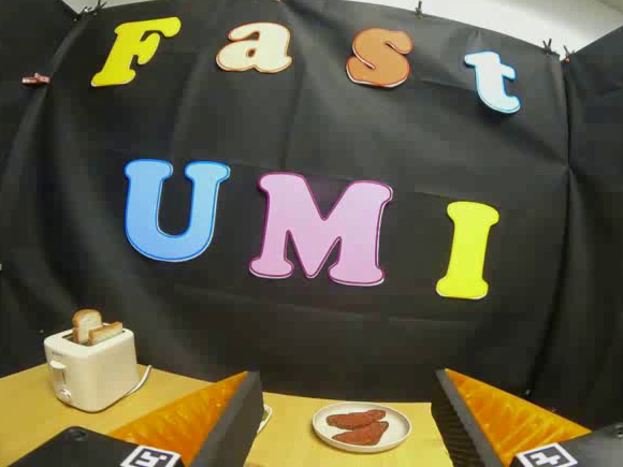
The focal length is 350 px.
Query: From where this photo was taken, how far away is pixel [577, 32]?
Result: 94.5 centimetres
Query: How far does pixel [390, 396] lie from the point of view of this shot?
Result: 82.2 centimetres
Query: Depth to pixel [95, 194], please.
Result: 89.3 centimetres
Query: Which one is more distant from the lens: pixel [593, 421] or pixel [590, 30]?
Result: pixel [590, 30]
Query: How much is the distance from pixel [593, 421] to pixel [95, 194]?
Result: 153.9 centimetres
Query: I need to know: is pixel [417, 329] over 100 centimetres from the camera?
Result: nope
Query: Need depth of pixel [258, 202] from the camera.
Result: 87.3 centimetres
